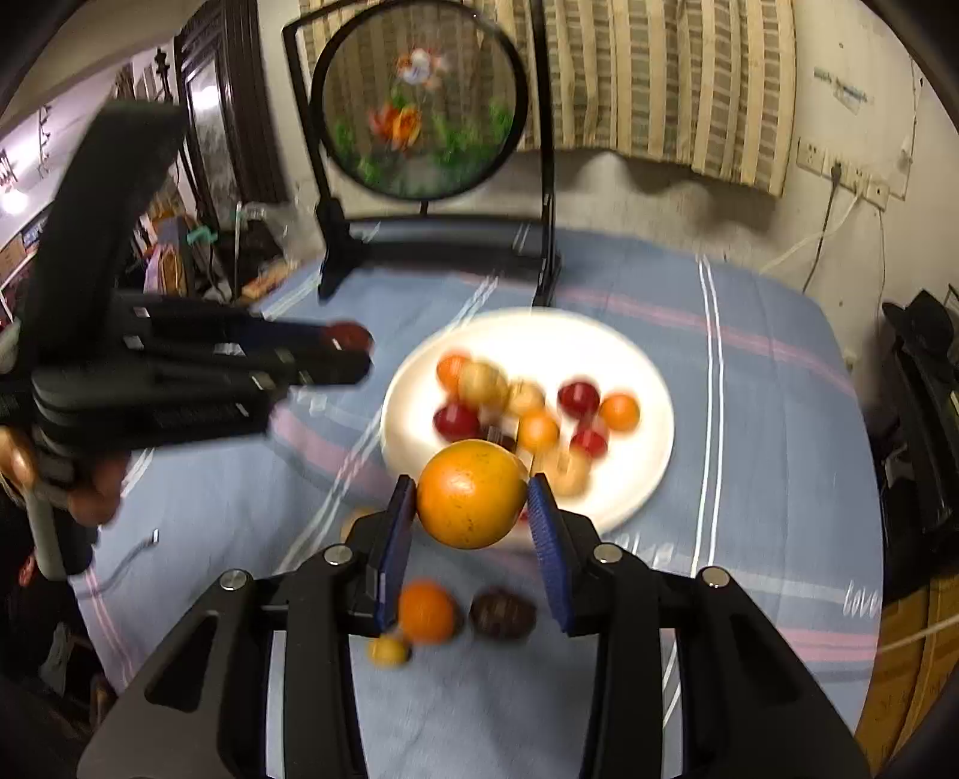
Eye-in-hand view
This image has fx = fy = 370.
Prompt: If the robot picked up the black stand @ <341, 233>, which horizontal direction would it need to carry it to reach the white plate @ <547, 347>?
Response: right

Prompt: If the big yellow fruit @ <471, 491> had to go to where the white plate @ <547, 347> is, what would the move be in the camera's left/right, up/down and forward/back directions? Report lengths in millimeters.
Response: right by 77; up by 75; forward by 276

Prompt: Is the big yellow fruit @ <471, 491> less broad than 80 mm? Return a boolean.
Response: True

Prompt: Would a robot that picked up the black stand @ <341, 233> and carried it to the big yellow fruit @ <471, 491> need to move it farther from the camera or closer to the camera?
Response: closer

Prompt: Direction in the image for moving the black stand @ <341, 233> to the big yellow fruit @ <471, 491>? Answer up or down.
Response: down

